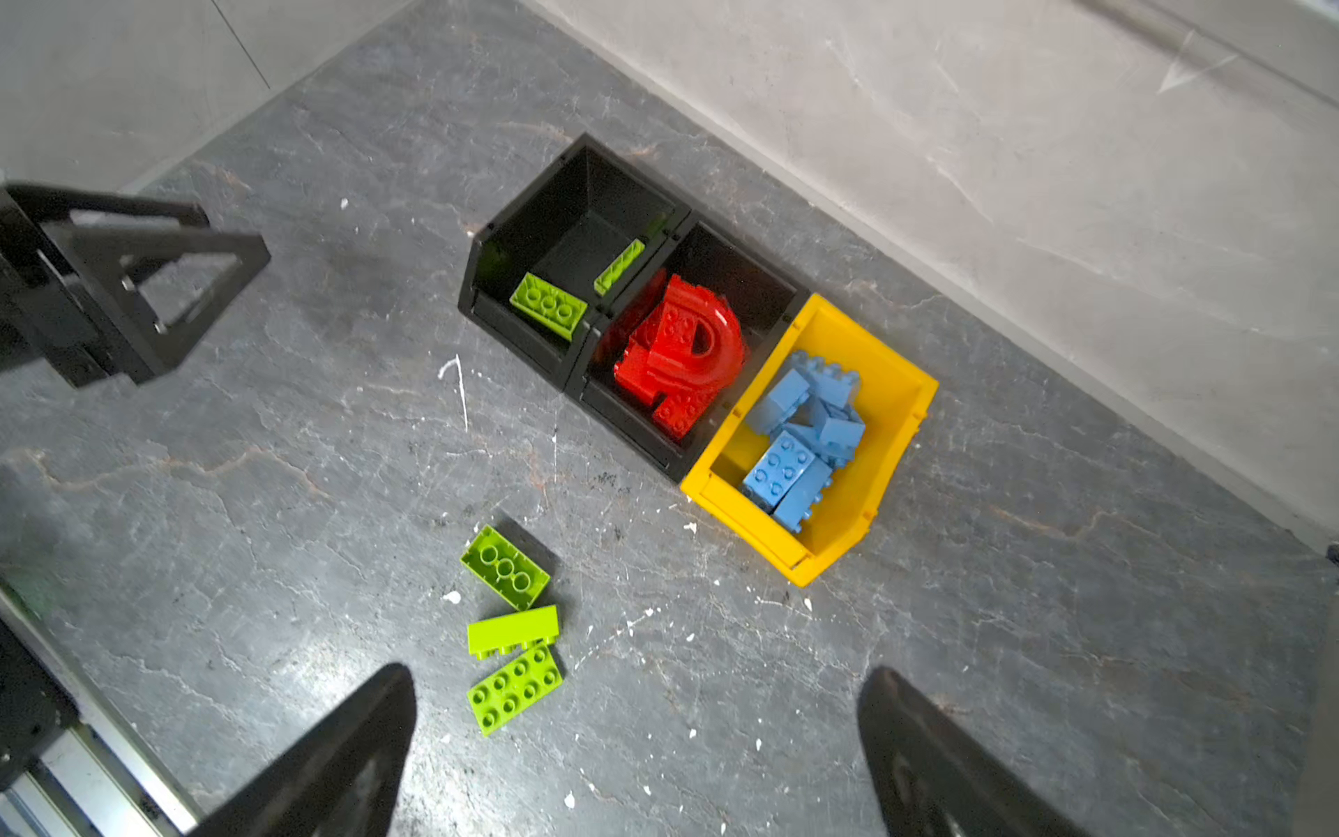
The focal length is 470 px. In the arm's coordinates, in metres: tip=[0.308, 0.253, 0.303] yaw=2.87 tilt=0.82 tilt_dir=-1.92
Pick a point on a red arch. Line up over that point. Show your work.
Red arch: pixel (724, 330)
Spot straight below the gripper: (603, 625)
Offset right in the picture: about 0.100 m
Offset up in the picture: about 0.225 m
Picture right, in the arm's axes = (cos(yaw), sin(yaw)) = (cos(2.87), sin(2.87)) = (-0.963, 0.268)
Picture up, in the arm's axes = (-sin(yaw), cos(yaw)) = (-0.268, -0.963)
Move = offset right * picture right + offset up * picture up = 0.100 * (-0.963, 0.268) + 0.225 * (-0.268, -0.963) = (-0.157, -0.190) m
Target = tip + move = (0.308, 0.253) + (-0.157, -0.190) = (0.151, 0.063) m
Distance to move = sqrt((-0.157)^2 + (-0.190)^2) = 0.246 m
Lined up already (within 0.02 m)? 0.246 >= 0.02, so no
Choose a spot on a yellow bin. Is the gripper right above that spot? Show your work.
Yellow bin: pixel (895, 413)
Spot straight below the gripper: (603, 625)
Offset right in the picture: about 0.230 m
Offset up in the picture: about 0.147 m
Picture right, in the arm's axes = (cos(yaw), sin(yaw)) = (cos(2.87), sin(2.87)) = (-0.963, 0.268)
Picture up, in the arm's axes = (-sin(yaw), cos(yaw)) = (-0.268, -0.963)
Move = offset right * picture right + offset up * picture up = 0.230 * (-0.963, 0.268) + 0.147 * (-0.268, -0.963) = (-0.261, -0.080) m
Target = tip + move = (0.308, 0.253) + (-0.261, -0.080) = (0.047, 0.173) m
Distance to move = sqrt((-0.261)^2 + (-0.080)^2) = 0.273 m
Lined up (within 0.02 m)? 0.273 >= 0.02, so no
